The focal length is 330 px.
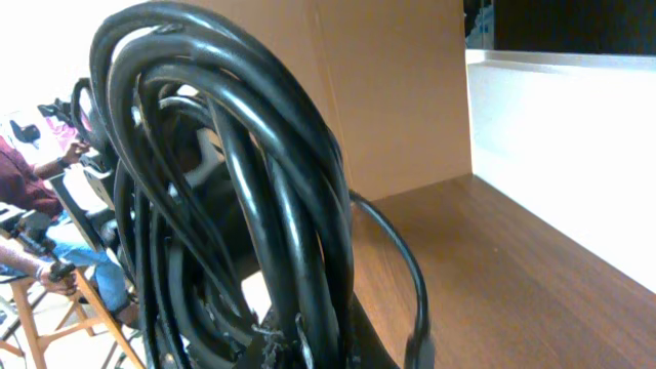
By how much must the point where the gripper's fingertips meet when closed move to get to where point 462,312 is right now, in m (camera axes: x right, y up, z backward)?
(0.268, -0.214, -0.548)

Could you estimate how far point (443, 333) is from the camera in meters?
0.612

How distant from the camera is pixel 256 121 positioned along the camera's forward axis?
74 millimetres

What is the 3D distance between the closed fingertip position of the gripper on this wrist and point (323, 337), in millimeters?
18

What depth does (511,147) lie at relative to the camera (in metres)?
0.886

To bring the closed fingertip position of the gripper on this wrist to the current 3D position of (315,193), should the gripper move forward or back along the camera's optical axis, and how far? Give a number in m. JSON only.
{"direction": "back", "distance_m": 0.018}

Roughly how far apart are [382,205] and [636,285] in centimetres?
60.5

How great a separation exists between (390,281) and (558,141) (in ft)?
1.582

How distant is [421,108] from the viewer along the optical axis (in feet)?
3.245

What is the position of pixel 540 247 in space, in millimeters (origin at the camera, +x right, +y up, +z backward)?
(489, -144, -748)

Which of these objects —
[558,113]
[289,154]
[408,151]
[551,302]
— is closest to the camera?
[289,154]

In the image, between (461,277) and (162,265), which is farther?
(461,277)

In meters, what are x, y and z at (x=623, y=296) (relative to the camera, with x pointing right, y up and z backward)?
(0.540, -0.204, -0.596)

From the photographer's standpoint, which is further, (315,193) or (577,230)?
(577,230)

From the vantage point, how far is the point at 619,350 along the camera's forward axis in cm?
51.9

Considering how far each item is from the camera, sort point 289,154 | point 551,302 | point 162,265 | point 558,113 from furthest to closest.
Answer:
point 558,113, point 551,302, point 162,265, point 289,154

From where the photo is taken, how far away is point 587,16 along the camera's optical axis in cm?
71.3

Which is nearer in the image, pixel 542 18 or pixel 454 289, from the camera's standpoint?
pixel 454 289

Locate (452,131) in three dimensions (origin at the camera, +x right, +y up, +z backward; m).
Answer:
(0.399, 0.163, -1.039)

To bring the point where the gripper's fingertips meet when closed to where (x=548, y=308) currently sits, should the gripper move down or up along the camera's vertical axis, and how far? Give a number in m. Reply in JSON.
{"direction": "down", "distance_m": 0.194}

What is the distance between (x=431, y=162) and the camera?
3.530 ft

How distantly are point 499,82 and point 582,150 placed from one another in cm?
28.7

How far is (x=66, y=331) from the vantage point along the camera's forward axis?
162.5 cm

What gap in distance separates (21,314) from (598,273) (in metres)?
2.123

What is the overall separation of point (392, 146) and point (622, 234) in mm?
581

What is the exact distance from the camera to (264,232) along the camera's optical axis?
0.080m

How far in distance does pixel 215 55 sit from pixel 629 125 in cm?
73.2
